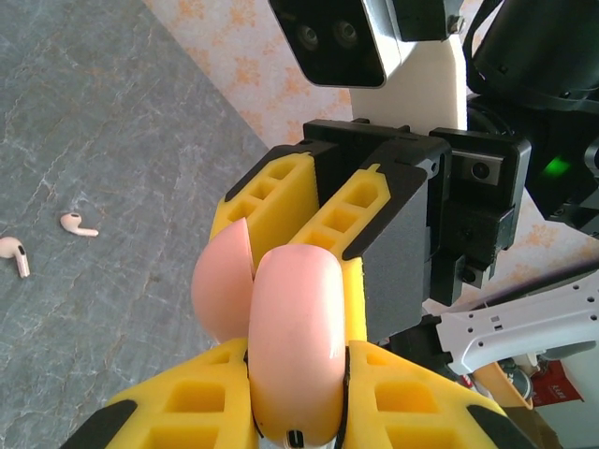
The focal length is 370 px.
Can you tell me whether the salmon-pink round charging case at (295, 337) or pixel (482, 295) is closer to the camera? the salmon-pink round charging case at (295, 337)
Give me the depth of pixel (111, 145). Give it in centimeters. 39.7 cm
If you stretched a string from the salmon-pink round charging case at (295, 337) straight to pixel (117, 340), how long would it be, in centimeters? 29.4 cm
How far into the scene is pixel (435, 393), counting from the camera, in centimeters? 6.5 cm
Report the depth value at pixel (330, 350). Give it in centimeters. 6.8 cm
